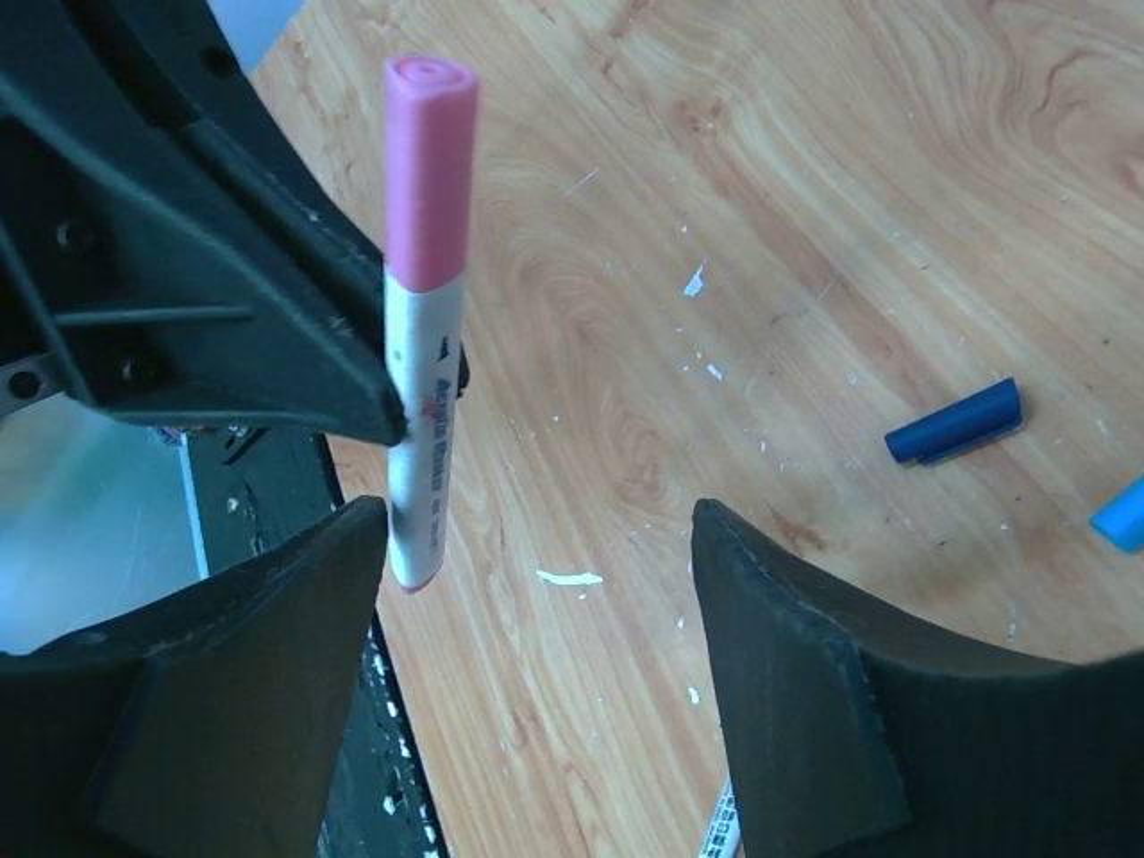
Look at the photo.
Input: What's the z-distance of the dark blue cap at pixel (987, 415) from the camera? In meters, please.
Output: Depth: 0.216 m.
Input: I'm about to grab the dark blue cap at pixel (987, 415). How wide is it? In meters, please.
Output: Maybe 0.014 m.
